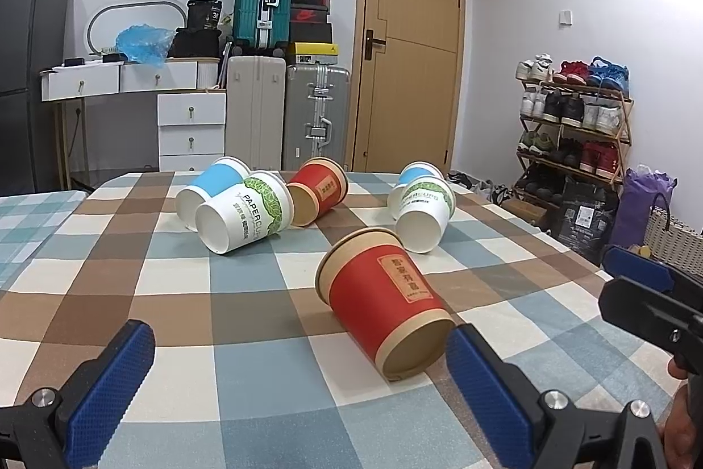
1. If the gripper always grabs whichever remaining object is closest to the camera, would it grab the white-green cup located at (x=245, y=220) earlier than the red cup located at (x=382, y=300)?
No.
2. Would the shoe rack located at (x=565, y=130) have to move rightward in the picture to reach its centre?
No.
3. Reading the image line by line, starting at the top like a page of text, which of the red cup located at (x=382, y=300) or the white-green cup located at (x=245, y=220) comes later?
The red cup.
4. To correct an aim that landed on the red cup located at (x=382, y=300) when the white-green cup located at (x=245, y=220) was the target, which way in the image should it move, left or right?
Left.
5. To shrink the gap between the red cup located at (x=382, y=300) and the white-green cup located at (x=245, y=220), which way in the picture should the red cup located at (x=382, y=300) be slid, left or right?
Left.
